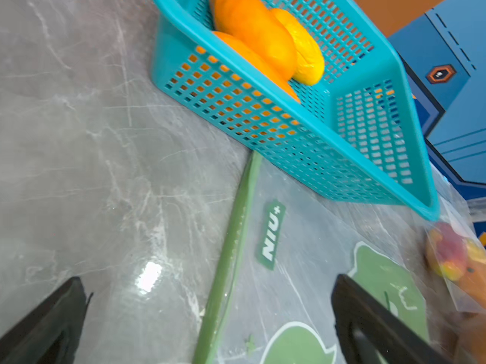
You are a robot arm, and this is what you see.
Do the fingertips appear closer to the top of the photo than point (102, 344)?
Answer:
Yes.
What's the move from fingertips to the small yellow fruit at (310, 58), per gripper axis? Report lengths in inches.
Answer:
Right: 5.5 inches, up: 1.2 inches, forward: 11.9 inches.
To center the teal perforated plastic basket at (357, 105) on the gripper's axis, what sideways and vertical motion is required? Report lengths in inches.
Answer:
Right: 9.1 inches, down: 1.5 inches.
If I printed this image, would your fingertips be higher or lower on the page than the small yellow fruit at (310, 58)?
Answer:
Lower.
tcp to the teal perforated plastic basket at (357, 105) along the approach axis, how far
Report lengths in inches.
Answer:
12.5 inches.
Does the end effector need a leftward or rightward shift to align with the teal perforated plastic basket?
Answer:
Right.
